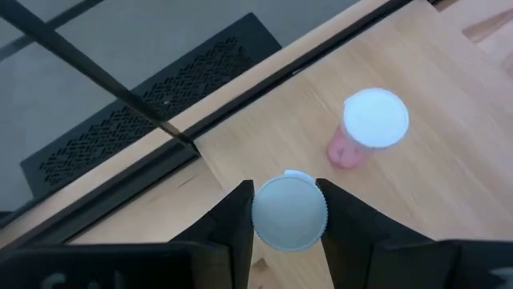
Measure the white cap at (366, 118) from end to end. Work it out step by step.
Real span ~ 2.6 cm
Opposite edges: (341, 118), (408, 118)
Apparent span = 408 - 341 = 67 px
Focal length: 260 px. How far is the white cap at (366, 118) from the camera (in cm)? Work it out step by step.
Distance = focal length * real span / apparent span = 260 * 2.6 / 67 = 10.1 cm
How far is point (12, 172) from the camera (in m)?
1.196
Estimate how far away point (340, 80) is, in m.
0.177
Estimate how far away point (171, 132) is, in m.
0.148
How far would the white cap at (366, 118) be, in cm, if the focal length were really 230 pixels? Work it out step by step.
Distance = focal length * real span / apparent span = 230 * 2.6 / 67 = 8.9 cm
